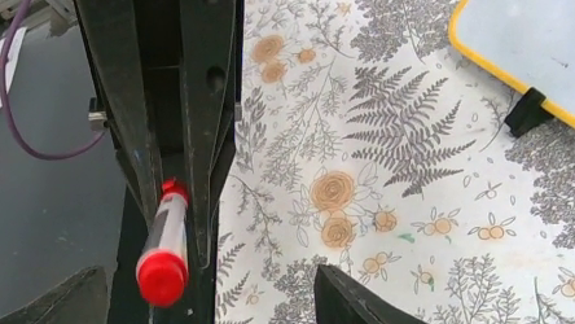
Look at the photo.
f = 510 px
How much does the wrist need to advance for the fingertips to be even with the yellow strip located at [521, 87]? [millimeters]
232
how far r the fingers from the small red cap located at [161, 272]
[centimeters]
4.5
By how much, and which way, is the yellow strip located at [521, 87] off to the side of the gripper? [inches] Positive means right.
9.0
